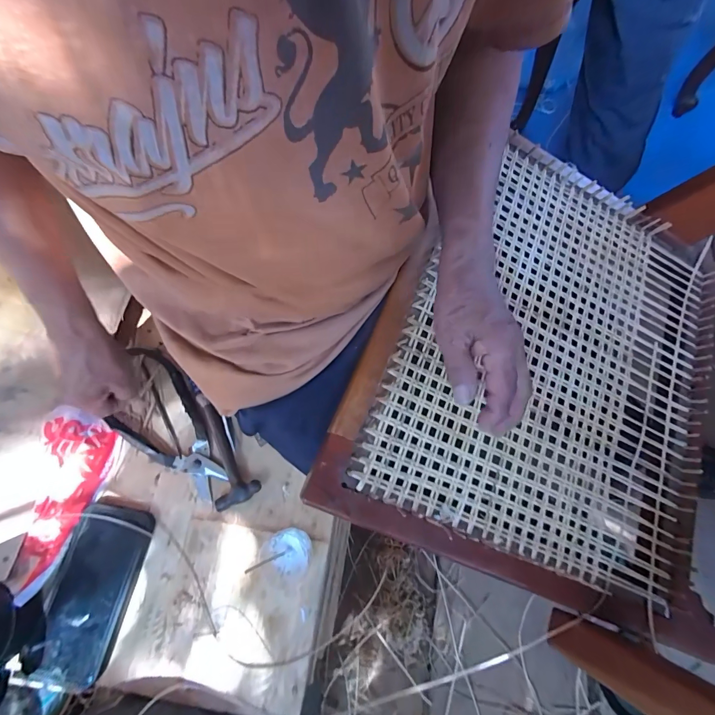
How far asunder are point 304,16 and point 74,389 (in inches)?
14.87

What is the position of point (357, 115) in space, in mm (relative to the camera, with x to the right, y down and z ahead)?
(1, -131, 190)

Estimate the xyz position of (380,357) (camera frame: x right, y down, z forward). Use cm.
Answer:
(2.4, 0.0, 35.0)

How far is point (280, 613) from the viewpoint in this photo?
0.39 m

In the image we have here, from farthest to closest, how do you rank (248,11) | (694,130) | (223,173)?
1. (694,130)
2. (223,173)
3. (248,11)

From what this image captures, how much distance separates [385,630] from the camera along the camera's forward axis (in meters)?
0.63

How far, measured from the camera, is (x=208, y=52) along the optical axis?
0.14 metres

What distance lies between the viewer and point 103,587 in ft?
1.28

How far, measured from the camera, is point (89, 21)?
127 millimetres

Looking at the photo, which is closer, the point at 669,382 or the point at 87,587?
the point at 87,587

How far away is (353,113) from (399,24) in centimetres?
4.5

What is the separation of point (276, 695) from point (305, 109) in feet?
1.66

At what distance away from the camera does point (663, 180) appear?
1.17 metres

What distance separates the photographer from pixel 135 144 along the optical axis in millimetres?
162

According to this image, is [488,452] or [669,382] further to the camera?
[669,382]

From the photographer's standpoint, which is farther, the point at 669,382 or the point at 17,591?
the point at 669,382

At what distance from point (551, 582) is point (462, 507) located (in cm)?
11.8

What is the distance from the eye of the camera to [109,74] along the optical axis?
14.0 cm

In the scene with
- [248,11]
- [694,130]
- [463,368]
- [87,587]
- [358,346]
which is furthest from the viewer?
[694,130]

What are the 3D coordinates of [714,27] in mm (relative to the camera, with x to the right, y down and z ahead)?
(771, -710, 733)

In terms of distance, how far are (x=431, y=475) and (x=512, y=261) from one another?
26.6 centimetres

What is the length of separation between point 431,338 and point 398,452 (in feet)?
0.40

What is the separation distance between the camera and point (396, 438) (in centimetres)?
33.7
